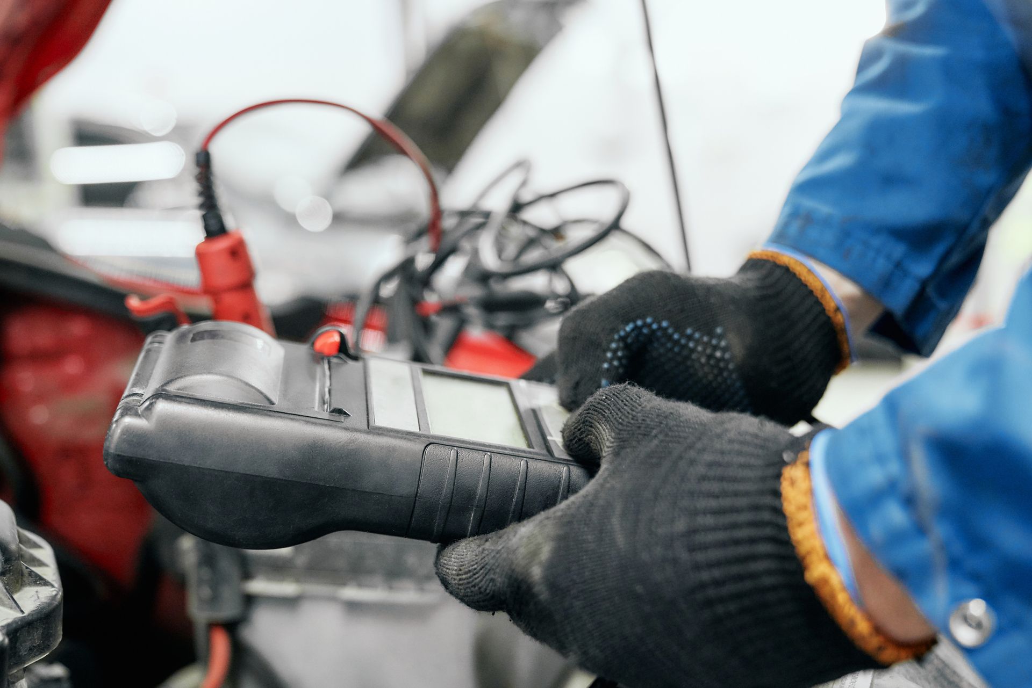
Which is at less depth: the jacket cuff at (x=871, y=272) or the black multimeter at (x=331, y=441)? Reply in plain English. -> The black multimeter is in front.
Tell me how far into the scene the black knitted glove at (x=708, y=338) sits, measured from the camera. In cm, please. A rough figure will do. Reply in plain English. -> 42 cm, roughly.
